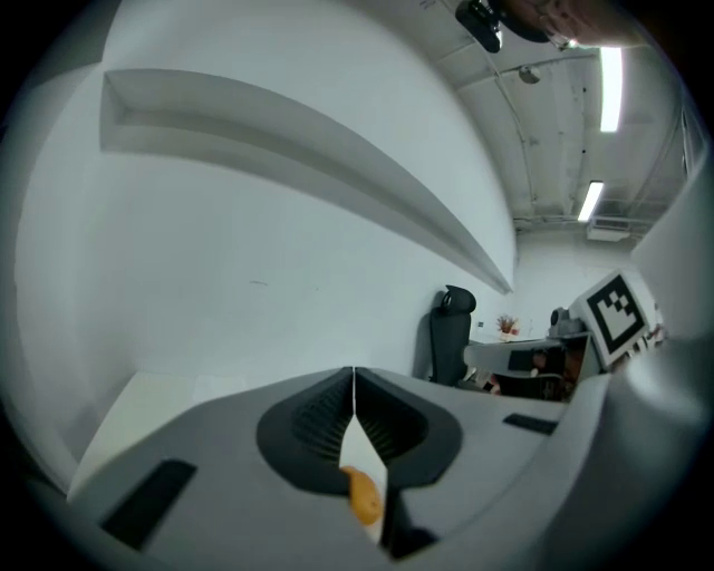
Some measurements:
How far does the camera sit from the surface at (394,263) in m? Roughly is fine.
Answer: 0.68 m
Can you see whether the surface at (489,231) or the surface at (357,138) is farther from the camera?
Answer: the surface at (489,231)
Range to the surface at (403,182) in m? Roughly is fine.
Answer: 0.53 m
